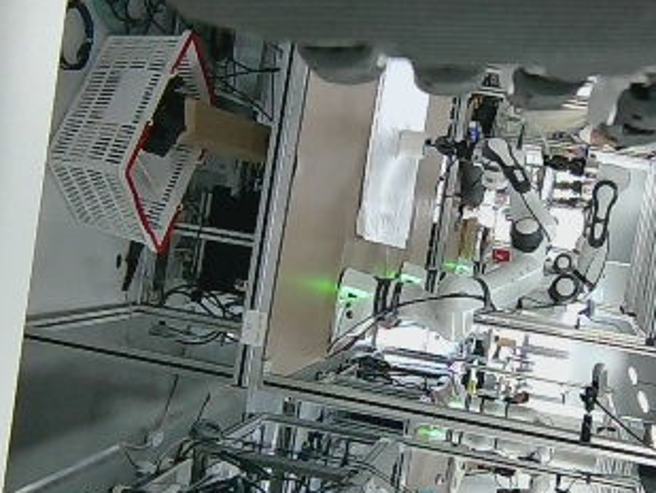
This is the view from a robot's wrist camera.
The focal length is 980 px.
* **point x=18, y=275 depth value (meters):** 1.080
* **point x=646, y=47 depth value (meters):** 0.108
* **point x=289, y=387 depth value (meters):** 2.065
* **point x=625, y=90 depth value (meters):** 0.189
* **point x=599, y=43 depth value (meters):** 0.109
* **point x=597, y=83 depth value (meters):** 0.187
